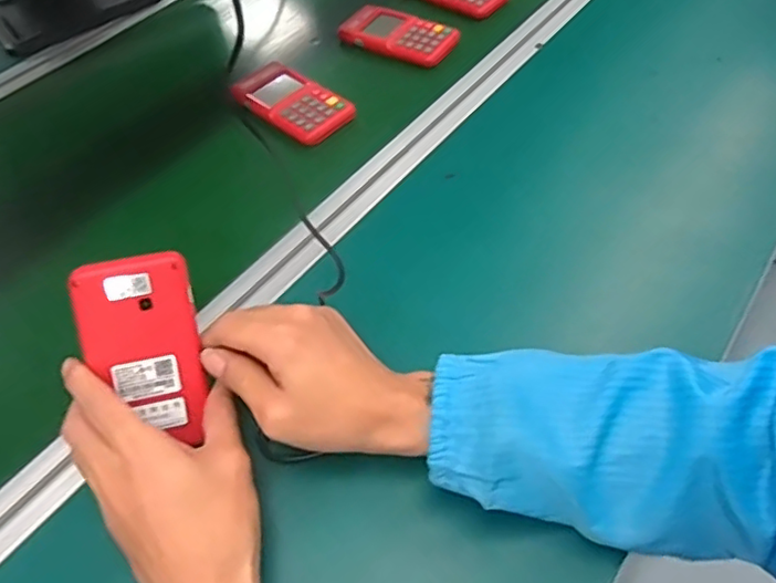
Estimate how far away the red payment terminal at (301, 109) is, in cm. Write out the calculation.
Edge pixels: (241, 79), (336, 131)
Real span ≈ 11.3 cm
Span in the image = √((336 - 241)² + (131 - 79)²) = 108 px
Focal length ≈ 640 px
Depth = focal length × real span / span in the image = 640 × 11.3 / 108 = 67.0 cm
